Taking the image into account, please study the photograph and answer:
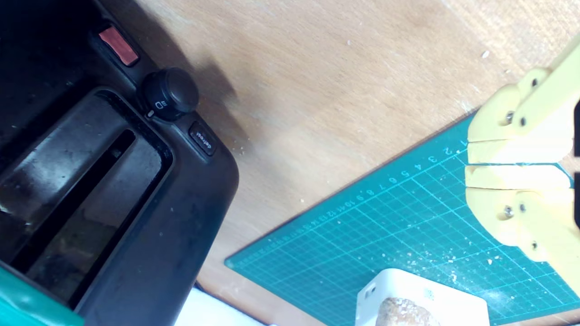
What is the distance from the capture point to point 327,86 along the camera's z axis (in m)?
0.281

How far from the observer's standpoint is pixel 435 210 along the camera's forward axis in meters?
0.345

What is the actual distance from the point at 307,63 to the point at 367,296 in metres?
0.333

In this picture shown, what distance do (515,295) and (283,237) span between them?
0.932ft

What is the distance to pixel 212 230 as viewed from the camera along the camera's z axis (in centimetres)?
27.7

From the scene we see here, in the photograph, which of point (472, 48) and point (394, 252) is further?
point (394, 252)

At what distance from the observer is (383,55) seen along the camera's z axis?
25.2cm

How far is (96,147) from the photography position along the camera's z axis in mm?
205

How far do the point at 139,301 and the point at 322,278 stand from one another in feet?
1.081

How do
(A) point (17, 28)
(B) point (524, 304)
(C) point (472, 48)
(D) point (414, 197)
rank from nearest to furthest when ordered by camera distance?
1. (A) point (17, 28)
2. (C) point (472, 48)
3. (D) point (414, 197)
4. (B) point (524, 304)

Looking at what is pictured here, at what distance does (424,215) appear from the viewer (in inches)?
13.95

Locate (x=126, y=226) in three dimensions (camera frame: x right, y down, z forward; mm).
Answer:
(-101, 40, 210)

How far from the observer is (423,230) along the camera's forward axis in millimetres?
369

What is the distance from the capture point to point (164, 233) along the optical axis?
233mm

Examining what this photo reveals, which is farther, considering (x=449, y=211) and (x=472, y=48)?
(x=449, y=211)

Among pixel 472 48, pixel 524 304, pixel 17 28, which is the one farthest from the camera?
pixel 524 304

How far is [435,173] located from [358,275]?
213 mm

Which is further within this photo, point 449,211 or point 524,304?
point 524,304

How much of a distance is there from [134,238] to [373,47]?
0.681ft

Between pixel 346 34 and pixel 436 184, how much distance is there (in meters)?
0.164

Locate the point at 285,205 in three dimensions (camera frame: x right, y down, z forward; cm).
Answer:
(-0.5, 5.0, 40.3)

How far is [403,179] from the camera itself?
32.8 cm

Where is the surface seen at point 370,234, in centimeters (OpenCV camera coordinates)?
(9.4, 8.4, 39.8)
